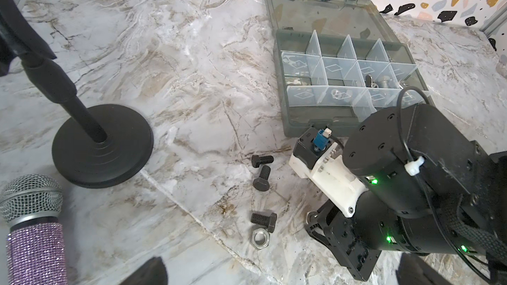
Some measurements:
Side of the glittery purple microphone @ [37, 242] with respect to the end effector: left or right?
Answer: left
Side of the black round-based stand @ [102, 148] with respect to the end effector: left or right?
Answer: left
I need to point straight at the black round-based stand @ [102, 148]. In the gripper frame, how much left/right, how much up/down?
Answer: 23.5 centimetres to the left / 6.6 centimetres down
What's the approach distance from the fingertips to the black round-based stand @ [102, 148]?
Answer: 20.4 centimetres
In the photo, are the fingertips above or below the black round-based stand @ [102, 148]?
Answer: below
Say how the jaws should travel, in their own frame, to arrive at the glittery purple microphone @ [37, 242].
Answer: 24.6 centimetres to the left / 10.9 centimetres down / 10.2 centimetres forward
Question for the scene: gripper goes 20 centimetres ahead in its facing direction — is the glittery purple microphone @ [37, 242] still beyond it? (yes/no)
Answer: no
